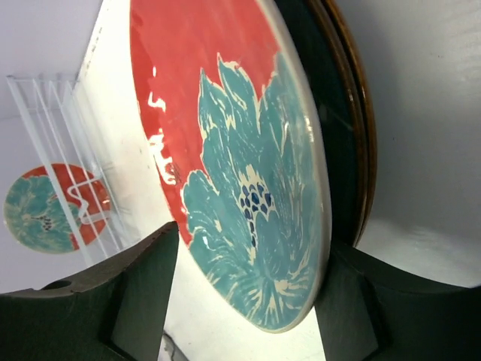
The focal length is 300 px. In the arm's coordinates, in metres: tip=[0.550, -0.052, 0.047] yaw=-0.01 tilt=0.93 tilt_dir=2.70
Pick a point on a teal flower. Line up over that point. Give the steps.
Teal flower: at (254, 226)
Spot straight below the gripper: (260, 218)
Offset right in the image ≈ -0.007 m
Offset up in the image ≈ -0.009 m
Image right, in the arm's axes = (cos(yaw), sin(yaw)) = (cos(-0.01), sin(-0.01)) = (1.000, -0.010)
Image up, in the arm's axes = (-sin(yaw), cos(yaw)) = (0.010, 1.000)
Move = offset right × image right + offset up × image up = -0.007 × (1.000, -0.010) + (-0.009) × (0.010, 1.000) = (-0.007, -0.009) m
Target = tip + move = (0.550, -0.052) + (-0.007, -0.009) = (0.543, -0.061) m
Length of the move = √((-0.007)² + (-0.009)²) = 0.011 m
Lined up to begin with (within 0.02 m)? 0.011 < 0.02, so yes
